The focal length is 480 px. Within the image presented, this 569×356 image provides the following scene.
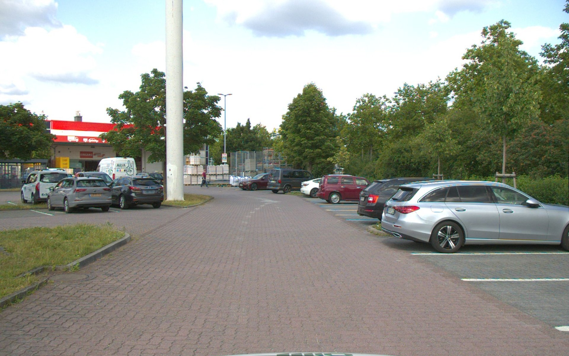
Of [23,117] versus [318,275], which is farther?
[23,117]

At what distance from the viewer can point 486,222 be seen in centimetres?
1000

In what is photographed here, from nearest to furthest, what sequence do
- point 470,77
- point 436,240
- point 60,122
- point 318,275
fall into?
1. point 318,275
2. point 436,240
3. point 470,77
4. point 60,122

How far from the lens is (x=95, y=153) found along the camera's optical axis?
258 ft

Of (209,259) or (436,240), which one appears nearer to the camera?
(209,259)

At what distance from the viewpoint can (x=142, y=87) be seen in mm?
28675

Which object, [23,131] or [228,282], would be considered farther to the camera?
[23,131]

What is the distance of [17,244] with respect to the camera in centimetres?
984

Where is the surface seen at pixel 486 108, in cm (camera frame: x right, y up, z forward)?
(567, 183, 1372)

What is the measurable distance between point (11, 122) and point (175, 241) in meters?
15.0

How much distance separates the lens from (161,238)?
11649 mm

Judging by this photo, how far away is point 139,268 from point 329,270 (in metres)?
3.16

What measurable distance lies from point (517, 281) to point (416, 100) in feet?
169

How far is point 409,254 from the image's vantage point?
970 centimetres

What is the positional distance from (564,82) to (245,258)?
28356 mm

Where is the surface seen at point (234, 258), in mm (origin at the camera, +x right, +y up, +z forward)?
(-1021, -1484, 8901)

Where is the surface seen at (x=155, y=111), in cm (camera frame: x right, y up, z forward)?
(-764, 345, 2743)

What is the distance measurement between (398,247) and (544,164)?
50.8 feet

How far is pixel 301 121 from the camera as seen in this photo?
1930 inches

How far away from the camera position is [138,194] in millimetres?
21672

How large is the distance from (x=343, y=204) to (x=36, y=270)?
19.7 metres

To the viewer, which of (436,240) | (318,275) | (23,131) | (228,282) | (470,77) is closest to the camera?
(228,282)

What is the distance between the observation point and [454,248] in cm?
987
